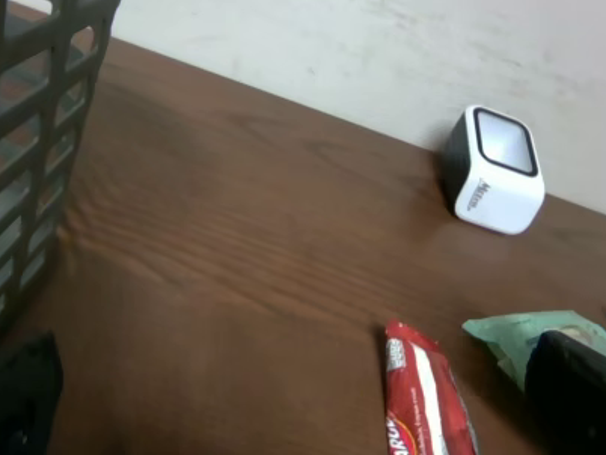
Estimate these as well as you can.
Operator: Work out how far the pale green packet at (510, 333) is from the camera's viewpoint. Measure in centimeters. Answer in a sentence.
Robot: The pale green packet at (510, 333) has a depth from the camera of 35.8cm.
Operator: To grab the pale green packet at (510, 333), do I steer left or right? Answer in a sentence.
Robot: With respect to the fingers, the pale green packet at (510, 333) is located on the right.
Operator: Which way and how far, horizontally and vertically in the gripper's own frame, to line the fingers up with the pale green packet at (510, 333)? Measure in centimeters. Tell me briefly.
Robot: Shift 16.1cm right and 18.3cm down.
